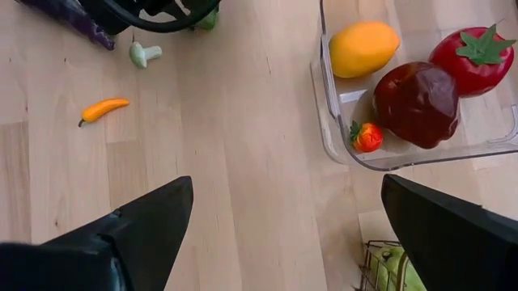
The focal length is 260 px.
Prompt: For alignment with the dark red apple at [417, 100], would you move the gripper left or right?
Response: right

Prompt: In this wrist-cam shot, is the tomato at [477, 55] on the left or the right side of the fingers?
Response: right

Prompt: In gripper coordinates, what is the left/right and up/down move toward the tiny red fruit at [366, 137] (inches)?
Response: 4.1 in right / 1.4 in down

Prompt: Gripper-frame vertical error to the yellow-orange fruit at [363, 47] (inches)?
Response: 2.2 in up

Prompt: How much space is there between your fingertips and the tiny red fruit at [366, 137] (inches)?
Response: 7.9 in

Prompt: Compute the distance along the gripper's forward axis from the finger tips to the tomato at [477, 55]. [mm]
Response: 167 mm

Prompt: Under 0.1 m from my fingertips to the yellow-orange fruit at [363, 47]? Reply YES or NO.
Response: NO

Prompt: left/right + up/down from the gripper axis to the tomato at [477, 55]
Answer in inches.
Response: 7.8 in right / 1.9 in up

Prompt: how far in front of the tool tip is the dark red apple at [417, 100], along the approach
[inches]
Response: 5.6 in

